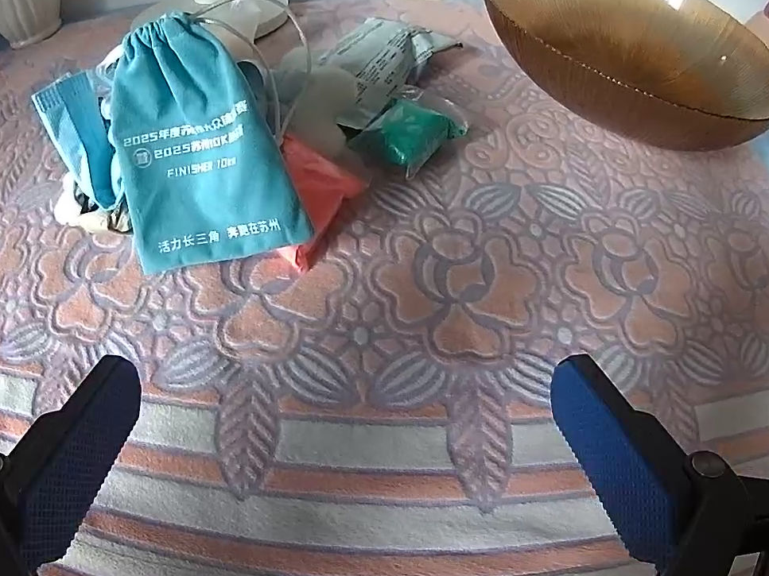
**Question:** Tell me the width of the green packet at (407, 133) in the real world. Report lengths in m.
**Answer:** ~0.039 meters

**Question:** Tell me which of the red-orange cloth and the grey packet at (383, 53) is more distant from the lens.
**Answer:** the grey packet

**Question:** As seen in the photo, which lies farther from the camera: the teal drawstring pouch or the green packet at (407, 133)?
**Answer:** the green packet

